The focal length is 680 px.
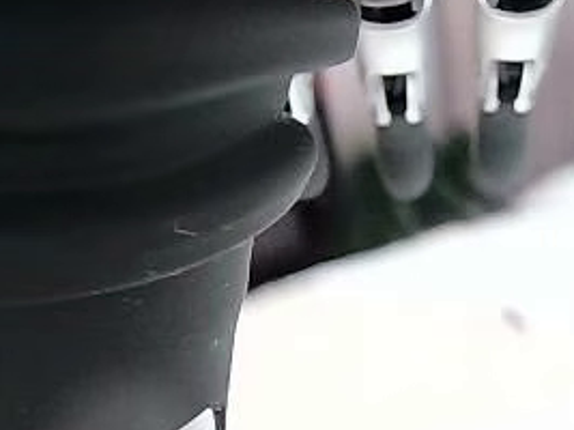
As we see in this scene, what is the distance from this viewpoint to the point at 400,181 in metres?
0.18

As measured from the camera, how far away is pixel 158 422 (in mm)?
78

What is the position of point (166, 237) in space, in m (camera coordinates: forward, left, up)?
(0.063, 0.010, -0.002)

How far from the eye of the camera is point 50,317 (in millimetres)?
67

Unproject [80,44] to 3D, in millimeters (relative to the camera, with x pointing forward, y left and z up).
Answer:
(52, 13, 11)

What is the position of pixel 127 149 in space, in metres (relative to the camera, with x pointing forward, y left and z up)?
(0.060, 0.012, 0.005)

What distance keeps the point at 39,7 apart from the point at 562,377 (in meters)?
0.41

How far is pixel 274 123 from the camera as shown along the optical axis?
6.9 cm

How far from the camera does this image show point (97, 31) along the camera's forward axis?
5.2 centimetres

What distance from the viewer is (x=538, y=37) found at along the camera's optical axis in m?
0.16

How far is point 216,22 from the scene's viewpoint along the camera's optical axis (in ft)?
0.19

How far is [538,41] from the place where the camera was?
0.519 feet

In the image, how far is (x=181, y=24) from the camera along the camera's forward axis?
0.181ft
